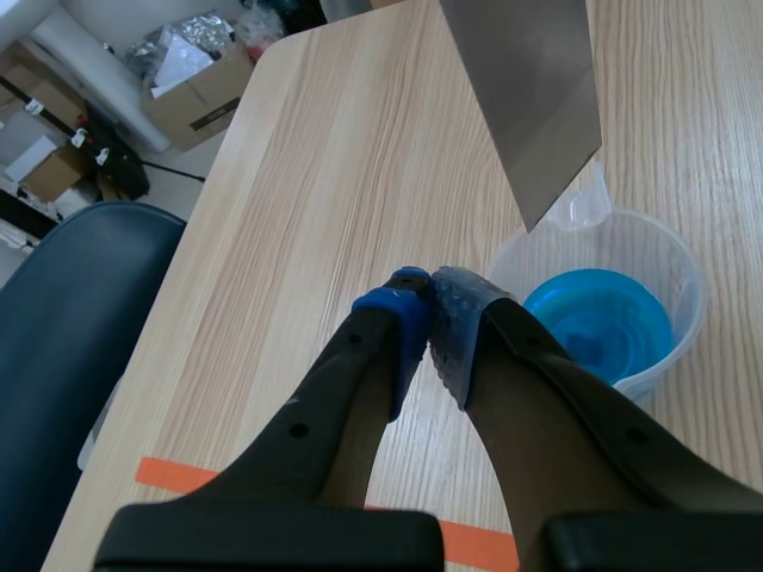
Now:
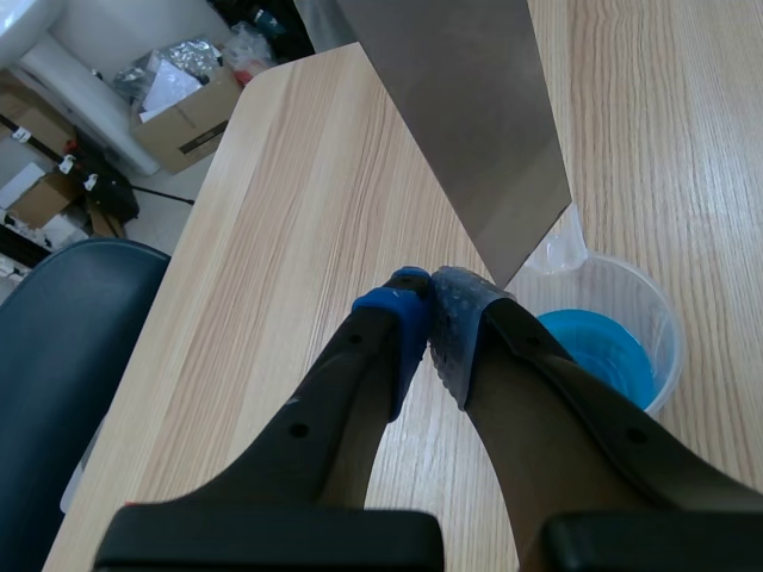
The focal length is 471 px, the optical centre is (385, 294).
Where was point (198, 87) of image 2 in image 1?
[210, 63]
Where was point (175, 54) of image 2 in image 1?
[187, 28]
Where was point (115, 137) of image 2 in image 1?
[126, 112]
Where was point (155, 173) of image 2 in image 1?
[166, 150]
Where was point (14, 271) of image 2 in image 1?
[27, 243]
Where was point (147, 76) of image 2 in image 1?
[158, 51]
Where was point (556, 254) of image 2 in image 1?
[579, 210]
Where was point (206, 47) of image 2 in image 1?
[218, 22]
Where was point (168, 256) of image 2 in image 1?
[184, 222]
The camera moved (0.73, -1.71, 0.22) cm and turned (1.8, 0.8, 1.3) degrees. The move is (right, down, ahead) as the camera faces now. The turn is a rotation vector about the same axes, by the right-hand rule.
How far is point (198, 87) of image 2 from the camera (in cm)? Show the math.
Same point in image 1: (210, 63)
Lens distortion: small
Without the rotation = (210, 63) rotated by (-1.8, -0.8, -1.3) degrees = (200, 84)
Parallax in y = 84 - 87 = -3 px, too small to triangulate
Depth: about 185.0 cm
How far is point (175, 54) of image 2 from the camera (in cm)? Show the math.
Same point in image 1: (187, 28)
Lens distortion: small
Without the rotation = (187, 28) rotated by (-1.8, -0.8, -1.3) degrees = (177, 50)
Parallax in y = 50 - 54 = -4 px, too small to triangulate
Depth: about 191.7 cm
